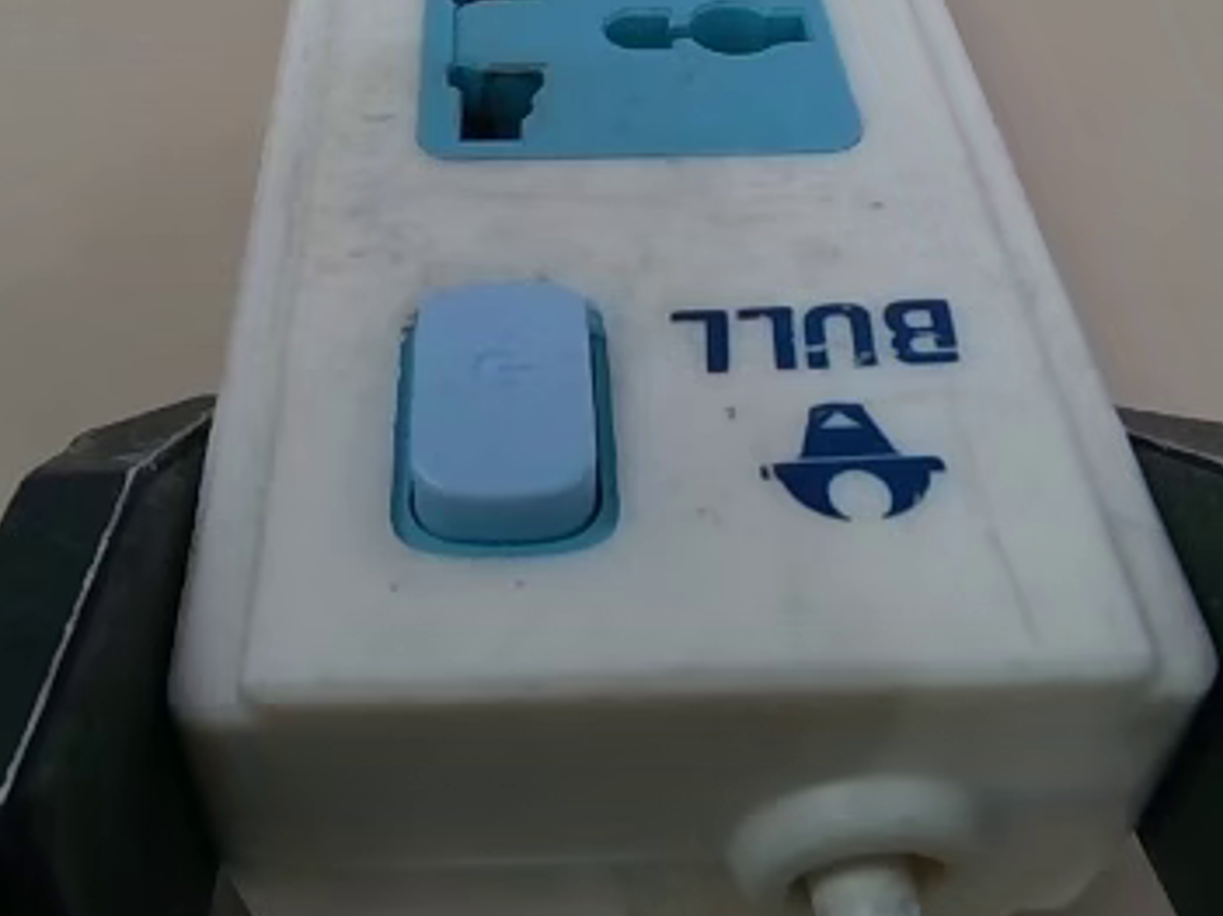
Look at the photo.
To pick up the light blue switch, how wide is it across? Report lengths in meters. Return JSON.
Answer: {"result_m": 0.010}
